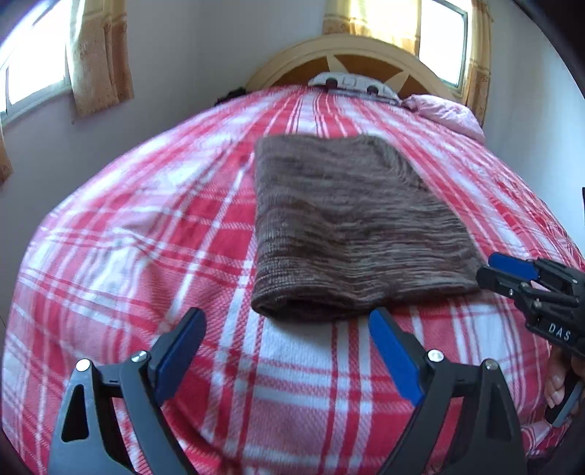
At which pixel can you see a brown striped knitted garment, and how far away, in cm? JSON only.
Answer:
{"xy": [351, 223], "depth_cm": 15.5}

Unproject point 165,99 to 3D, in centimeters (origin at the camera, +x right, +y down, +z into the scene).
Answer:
(-86.7, -107.4, 116.7)

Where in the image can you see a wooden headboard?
(351, 54)

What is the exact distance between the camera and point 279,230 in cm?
13.3

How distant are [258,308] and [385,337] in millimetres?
69

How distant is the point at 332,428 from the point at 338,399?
0.017 meters

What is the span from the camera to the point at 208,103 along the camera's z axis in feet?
5.340

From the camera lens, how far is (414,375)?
0.061 meters

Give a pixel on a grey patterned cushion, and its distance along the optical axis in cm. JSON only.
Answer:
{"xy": [351, 84], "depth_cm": 110.3}

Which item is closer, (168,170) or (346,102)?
(168,170)

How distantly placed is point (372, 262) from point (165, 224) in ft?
0.592

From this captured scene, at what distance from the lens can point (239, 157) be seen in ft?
1.015

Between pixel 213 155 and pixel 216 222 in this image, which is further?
pixel 213 155

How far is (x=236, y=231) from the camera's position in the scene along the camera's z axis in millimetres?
187

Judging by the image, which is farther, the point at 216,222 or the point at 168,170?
the point at 168,170

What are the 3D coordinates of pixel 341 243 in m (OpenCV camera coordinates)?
(0.037, -0.003, 0.143)

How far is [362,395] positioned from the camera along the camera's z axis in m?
0.096

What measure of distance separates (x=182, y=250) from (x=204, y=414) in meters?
0.125

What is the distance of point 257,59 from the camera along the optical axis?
1.321 meters

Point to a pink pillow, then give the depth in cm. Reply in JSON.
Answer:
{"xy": [449, 113], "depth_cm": 95.4}

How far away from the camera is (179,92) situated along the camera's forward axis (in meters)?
1.287
